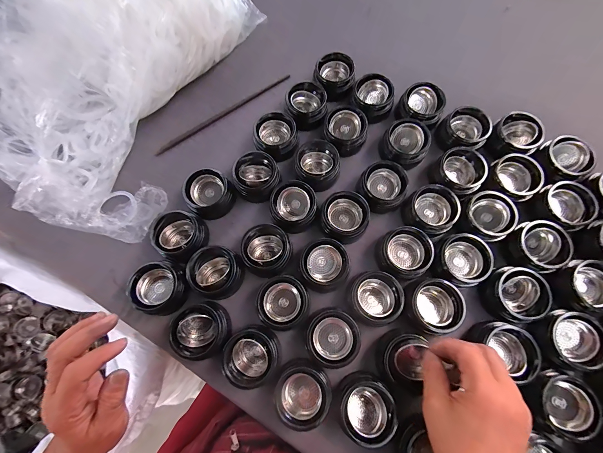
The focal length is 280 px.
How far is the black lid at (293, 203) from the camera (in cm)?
37.0
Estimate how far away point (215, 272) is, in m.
0.33
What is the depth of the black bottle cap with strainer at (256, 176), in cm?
38.2
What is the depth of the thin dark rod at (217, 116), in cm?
42.8
